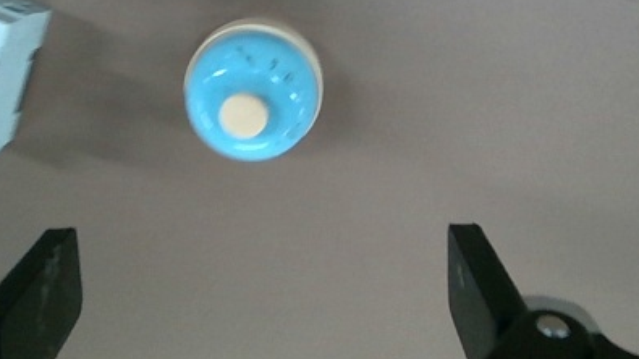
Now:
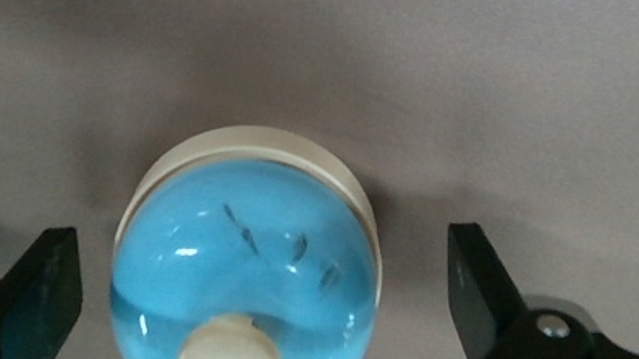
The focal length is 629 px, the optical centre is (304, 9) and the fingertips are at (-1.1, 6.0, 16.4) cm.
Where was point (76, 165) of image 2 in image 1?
[166, 47]
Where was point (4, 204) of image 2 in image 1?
[130, 68]
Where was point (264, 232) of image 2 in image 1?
[256, 57]
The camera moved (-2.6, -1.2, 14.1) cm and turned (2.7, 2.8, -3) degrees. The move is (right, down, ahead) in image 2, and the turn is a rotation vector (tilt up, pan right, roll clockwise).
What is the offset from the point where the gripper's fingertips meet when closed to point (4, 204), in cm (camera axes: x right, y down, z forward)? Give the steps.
In image 1: (130, 68)
Lens distortion: small
Without the rotation = (130, 68) rotated by (-2.7, -2.8, 3) degrees = (92, 89)
Shift in y = 89 - 204 = -115 px
Pixels from centre = 89 - 9 = 80 px
Depth = (focal length × move down - pixels from centre × move ahead) / shift = (629 × (-1.2) - 80 × 14.1) / (-115) = (-754.8 - 1128) / (-115) = -1882.8 / (-115) = 16.4 cm
Right of the camera = (x - centre x) × depth / focal length = (4 - 304) × 16.4 / 629 = -7.8 cm
Down from the camera = (y - centre y) × depth / focal length = (204 - 9) × 16.4 / 629 = 5.1 cm
From the fingertips = (right, down, depth) - fingertips = (-7.8, 5.1, 16.4) - (-1.1, 6.0, 16.4) = (-6.7, -0.9, 0.0) cm
Would the fingertips close on that exact spot? no
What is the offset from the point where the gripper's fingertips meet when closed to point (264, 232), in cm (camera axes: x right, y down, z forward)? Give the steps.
In image 1: (256, 57)
Lens distortion: small
Without the rotation = (256, 57) rotated by (-2.7, -2.8, 3) degrees = (221, 84)
Shift in y = 84 - 232 = -148 px
Pixels from centre = 84 - 9 = 75 px
Depth = (focal length × move down - pixels from centre × move ahead) / shift = (629 × (-1.2) - 75 × 14.1) / (-148) = (-754.8 - 1057.5) / (-148) = -1812.3 / (-148) = 12.2 cm
Right of the camera = (x - centre x) × depth / focal length = (264 - 304) × 12.2 / 629 = -0.8 cm
Down from the camera = (y - centre y) × depth / focal length = (232 - 9) × 12.2 / 629 = 4.3 cm
From the fingertips = (right, down, depth) - fingertips = (-0.8, 4.3, 12.2) - (-1.1, 6.0, 16.4) = (0.3, -1.7, -4.2) cm
Would the fingertips close on that exact spot? no
